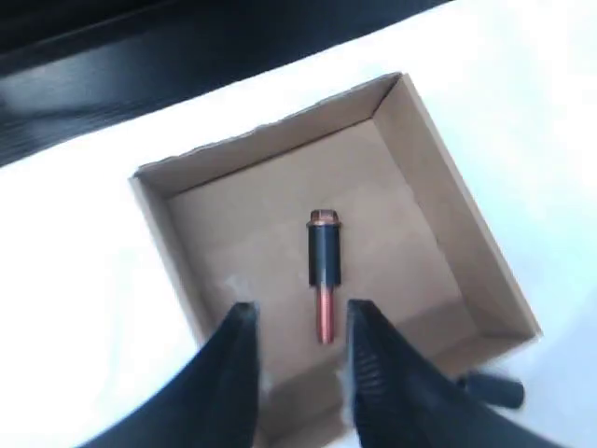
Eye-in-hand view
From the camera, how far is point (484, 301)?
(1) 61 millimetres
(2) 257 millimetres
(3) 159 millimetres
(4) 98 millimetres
2
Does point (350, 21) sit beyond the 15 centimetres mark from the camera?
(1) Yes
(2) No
1
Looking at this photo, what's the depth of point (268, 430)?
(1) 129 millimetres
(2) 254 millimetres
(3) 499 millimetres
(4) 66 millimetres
2
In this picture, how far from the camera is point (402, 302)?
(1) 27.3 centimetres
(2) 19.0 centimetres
1
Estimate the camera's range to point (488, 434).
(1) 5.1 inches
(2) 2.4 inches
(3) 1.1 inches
2
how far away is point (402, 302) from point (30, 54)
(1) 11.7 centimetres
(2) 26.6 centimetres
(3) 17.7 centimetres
2
